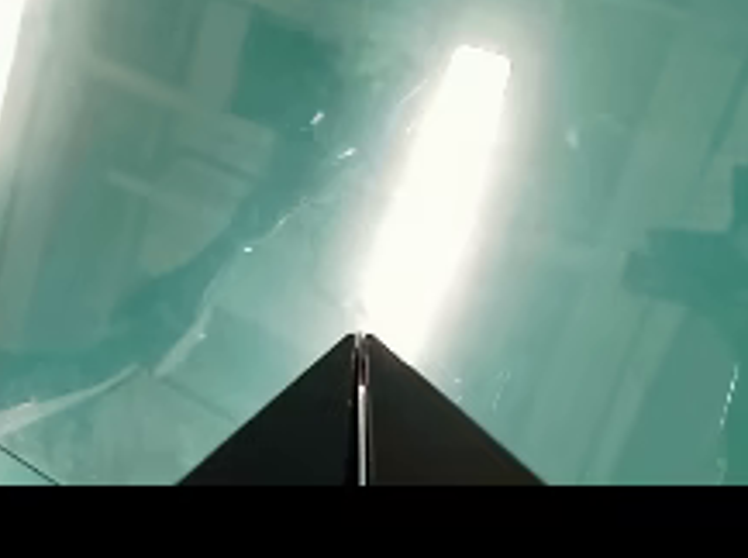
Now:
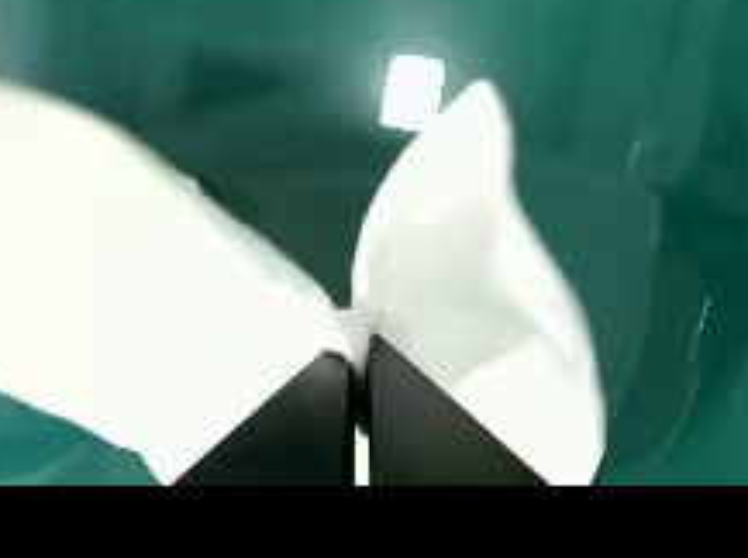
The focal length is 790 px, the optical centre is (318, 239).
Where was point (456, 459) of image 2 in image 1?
on the gripper
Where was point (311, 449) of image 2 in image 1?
on the gripper
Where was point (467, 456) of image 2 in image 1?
on the gripper
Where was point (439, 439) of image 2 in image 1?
on the gripper
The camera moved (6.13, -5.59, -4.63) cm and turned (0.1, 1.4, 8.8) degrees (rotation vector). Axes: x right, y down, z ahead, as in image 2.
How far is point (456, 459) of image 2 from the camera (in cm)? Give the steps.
In image 1: it moves with the camera, so can't triangulate
Depth by eye ≈ 11.1 cm
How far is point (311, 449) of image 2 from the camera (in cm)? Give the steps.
In image 1: it moves with the camera, so can't triangulate
Depth by eye ≈ 11.3 cm
